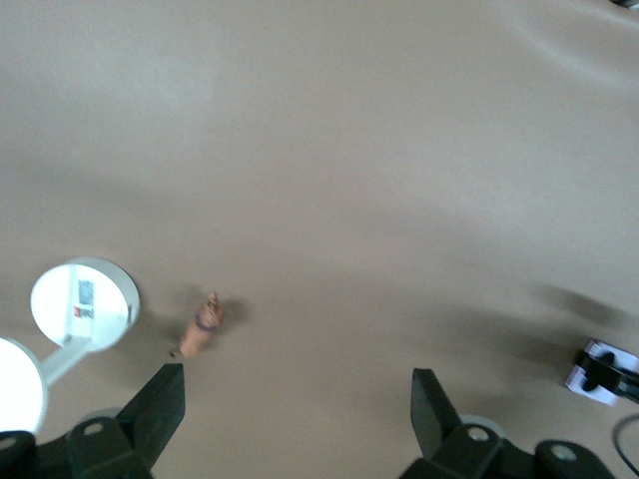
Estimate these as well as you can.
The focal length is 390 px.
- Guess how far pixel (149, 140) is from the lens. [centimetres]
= 47.1
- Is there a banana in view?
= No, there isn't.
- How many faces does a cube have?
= Six faces.
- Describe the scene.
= A plain beige-grey surface fills most of the view, with soft shadows across it. On the left are two white round objects joined by a white bar, with a small tan-brown object beside them. Black gripper fingers reach in from the bottom edge, and a black and white device sits at the right edge.
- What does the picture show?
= It shows a robot gripper's black fingers over a beige-grey surface with a small tan-brown object and a white piece with two round ends.
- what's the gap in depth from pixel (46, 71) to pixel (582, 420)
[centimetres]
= 15.4
